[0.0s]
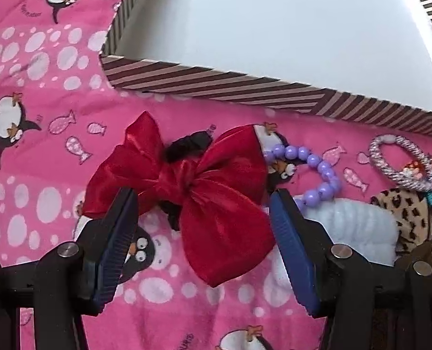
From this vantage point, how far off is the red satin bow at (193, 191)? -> 15.5 centimetres
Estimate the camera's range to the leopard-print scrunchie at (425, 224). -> 17.2 centimetres
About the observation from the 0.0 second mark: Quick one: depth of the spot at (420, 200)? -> 17.7 centimetres
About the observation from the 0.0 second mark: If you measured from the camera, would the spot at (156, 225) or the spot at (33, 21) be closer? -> The spot at (156, 225)
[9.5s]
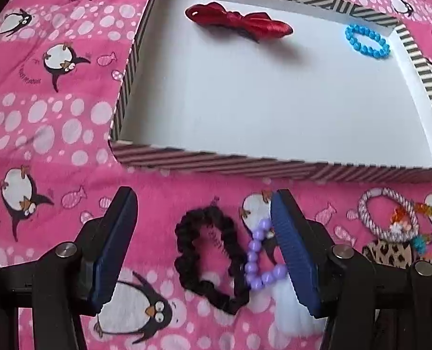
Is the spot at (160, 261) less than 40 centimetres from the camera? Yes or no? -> Yes
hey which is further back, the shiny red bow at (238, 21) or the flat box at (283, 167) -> The shiny red bow
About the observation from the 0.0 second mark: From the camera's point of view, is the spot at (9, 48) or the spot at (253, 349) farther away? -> The spot at (9, 48)
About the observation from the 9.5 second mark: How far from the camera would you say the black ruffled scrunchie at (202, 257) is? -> 20.1 centimetres
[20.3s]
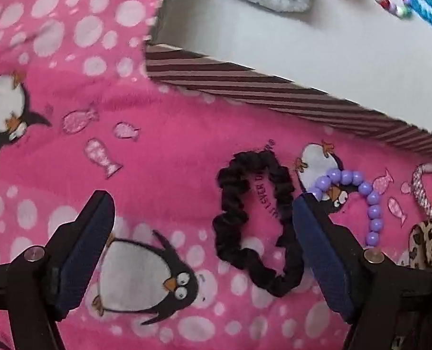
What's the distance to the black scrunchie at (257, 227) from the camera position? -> 15.7 centimetres
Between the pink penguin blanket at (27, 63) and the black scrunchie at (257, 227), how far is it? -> 16.5 centimetres
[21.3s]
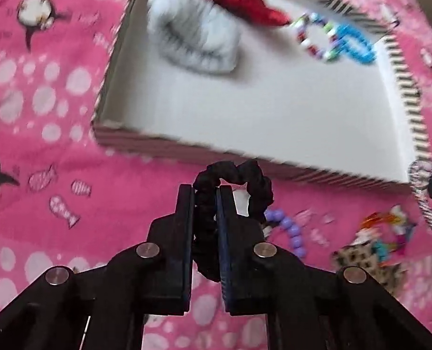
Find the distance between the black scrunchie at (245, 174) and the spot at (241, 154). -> 4.7 centimetres
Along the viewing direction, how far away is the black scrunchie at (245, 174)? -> 13.5 centimetres
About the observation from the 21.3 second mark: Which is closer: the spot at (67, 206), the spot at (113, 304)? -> The spot at (113, 304)
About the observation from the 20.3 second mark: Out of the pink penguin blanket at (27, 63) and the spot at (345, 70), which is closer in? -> The pink penguin blanket at (27, 63)
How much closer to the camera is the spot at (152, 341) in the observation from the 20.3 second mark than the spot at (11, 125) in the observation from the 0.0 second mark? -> 4.3 centimetres
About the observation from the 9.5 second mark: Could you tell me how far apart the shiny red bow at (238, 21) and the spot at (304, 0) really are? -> 10.8 centimetres
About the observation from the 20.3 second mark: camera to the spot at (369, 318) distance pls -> 5.7 centimetres
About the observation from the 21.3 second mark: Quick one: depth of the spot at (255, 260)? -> 7.6 centimetres
